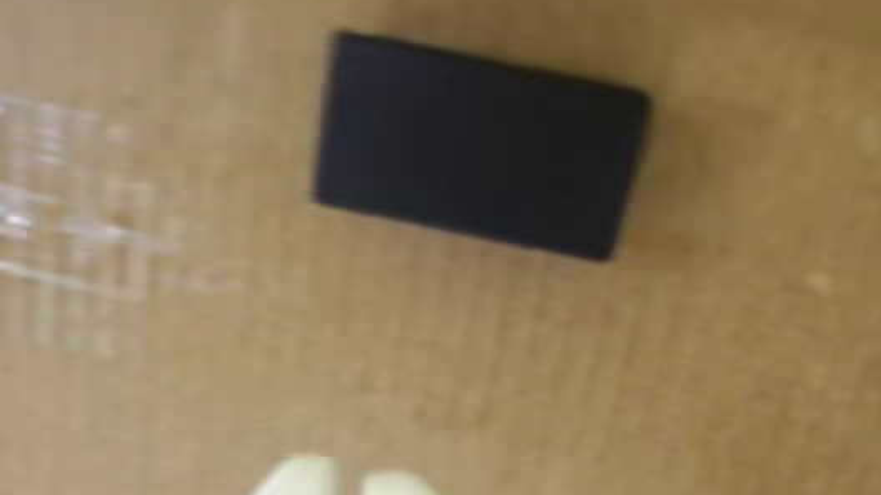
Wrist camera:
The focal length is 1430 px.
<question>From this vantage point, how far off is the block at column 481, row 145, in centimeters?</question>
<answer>Roughly 15.7 cm.</answer>
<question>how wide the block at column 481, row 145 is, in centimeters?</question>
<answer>roughly 1.9 cm</answer>
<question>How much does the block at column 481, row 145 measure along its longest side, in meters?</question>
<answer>I make the block at column 481, row 145 about 0.035 m.</answer>
